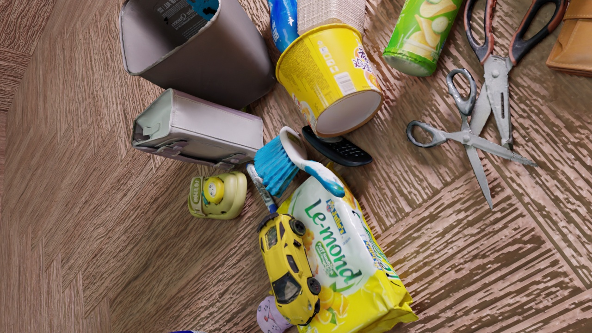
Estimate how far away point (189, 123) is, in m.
0.728
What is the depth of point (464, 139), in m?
0.496
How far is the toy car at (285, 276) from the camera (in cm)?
57.2
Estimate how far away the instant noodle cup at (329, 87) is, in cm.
60.9
